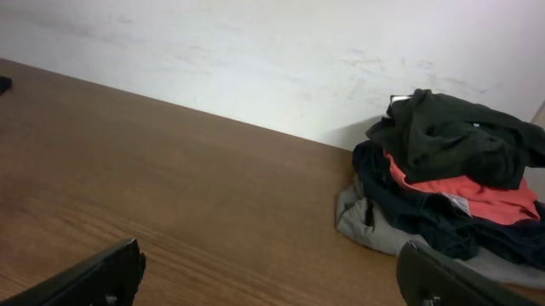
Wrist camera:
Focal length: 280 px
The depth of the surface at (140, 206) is 35.7 cm.
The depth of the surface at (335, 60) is 55.3 cm.
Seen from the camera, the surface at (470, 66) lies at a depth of 49.7 cm.
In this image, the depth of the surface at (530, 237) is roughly 33.5 cm.
